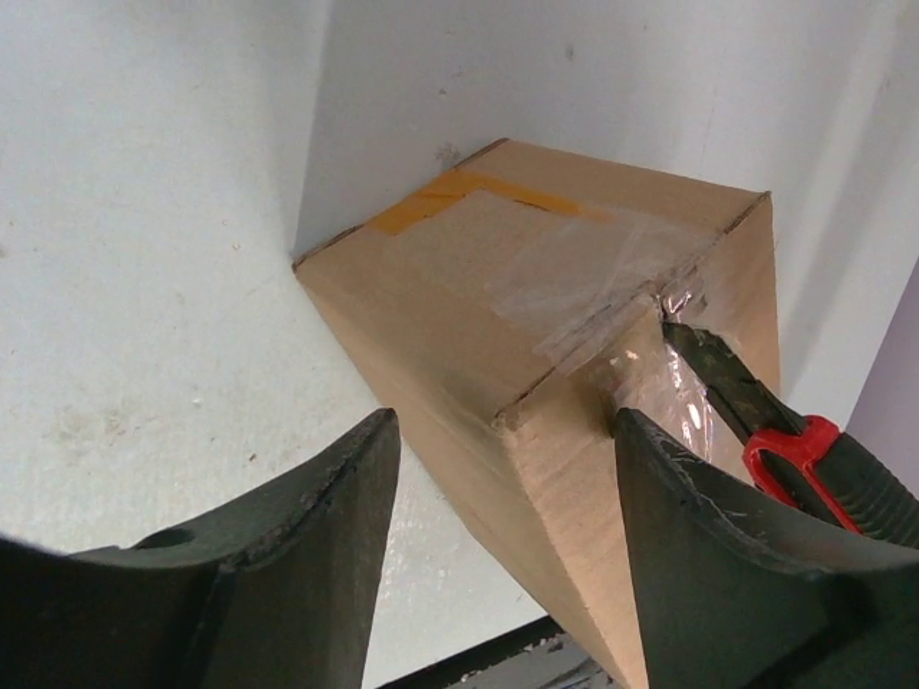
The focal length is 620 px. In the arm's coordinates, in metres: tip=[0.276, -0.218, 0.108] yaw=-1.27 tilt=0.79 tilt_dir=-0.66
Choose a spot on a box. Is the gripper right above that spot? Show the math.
Box: at (491, 294)
Going straight down, the gripper lands at: (505, 419)
Error right in the picture ≈ 0.012 m (measured in the arm's xy plane; from this camera angle, the point appears left of the landing spot)
Error up in the picture ≈ 0.022 m
Picture right, in the arm's axes = (cos(yaw), sin(yaw)) = (cos(-1.27), sin(-1.27)) = (0.296, -0.955)
Picture up, in the arm's axes = (-sin(yaw), cos(yaw)) = (0.955, 0.296)
Move = error right × picture right + error up × picture up = 0.012 × (0.296, -0.955) + 0.022 × (0.955, 0.296) = (0.025, -0.005) m
Target = tip + move = (0.276, -0.218) + (0.025, -0.005) = (0.301, -0.223) m
Length of the move = √(0.025² + (-0.005)²) = 0.025 m
Lined up (within 0.02 m)? 0.025 ≥ 0.02, so no
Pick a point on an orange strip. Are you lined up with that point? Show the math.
Orange strip: at (458, 183)
Going straight down, the gripper lands at: (505, 419)
Error right in the picture ≈ 0.050 m (measured in the arm's xy plane; from this camera angle, the point appears left of the landing spot)
Error up in the picture ≈ 0.036 m
Picture right, in the arm's axes = (cos(yaw), sin(yaw)) = (cos(-1.27), sin(-1.27)) = (0.296, -0.955)
Picture up, in the arm's axes = (-sin(yaw), cos(yaw)) = (0.955, 0.296)
Move = error right × picture right + error up × picture up = 0.050 × (0.296, -0.955) + 0.036 × (0.955, 0.296) = (0.049, -0.037) m
Target = tip + move = (0.276, -0.218) + (0.049, -0.037) = (0.325, -0.255) m
Length of the move = √(0.049² + (-0.037)²) = 0.061 m
Lined up (within 0.02 m)? 0.061 ≥ 0.02, so no
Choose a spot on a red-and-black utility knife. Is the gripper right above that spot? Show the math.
Red-and-black utility knife: at (813, 467)
Going straight down, the gripper lands at: (505, 419)
Error right in the picture ≈ 0.039 m
Error up in the picture ≈ 0.000 m
Picture right, in the arm's axes = (cos(yaw), sin(yaw)) = (cos(-1.27), sin(-1.27)) = (0.296, -0.955)
Picture up, in the arm's axes = (-sin(yaw), cos(yaw)) = (0.955, 0.296)
Move = error right × picture right + error up × picture up = 0.039 × (0.296, -0.955) + 0.000 × (0.955, 0.296) = (0.012, -0.037) m
Target = tip + move = (0.276, -0.218) + (0.012, -0.037) = (0.288, -0.255) m
Length of the move = √(0.012² + (-0.037)²) = 0.039 m
Lined up (within 0.02 m)? 0.039 ≥ 0.02, so no
